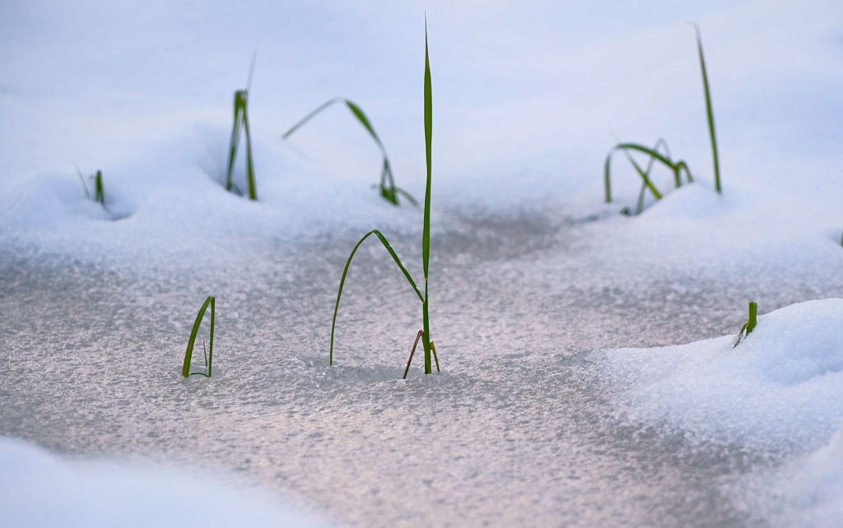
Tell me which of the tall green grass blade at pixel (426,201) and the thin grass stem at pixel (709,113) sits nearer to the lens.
the tall green grass blade
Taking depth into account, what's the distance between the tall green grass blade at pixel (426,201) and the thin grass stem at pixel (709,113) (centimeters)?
28.1 cm
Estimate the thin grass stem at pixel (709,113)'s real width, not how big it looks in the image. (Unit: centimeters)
0.4 cm
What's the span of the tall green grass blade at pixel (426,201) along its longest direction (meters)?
0.160 m
